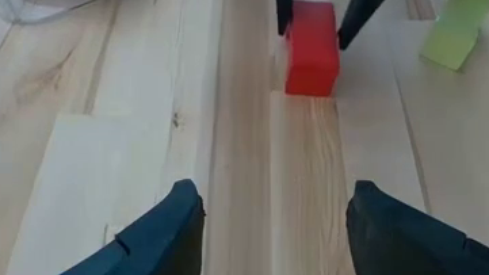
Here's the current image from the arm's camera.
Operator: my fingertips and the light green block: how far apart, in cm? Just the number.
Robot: 25.2
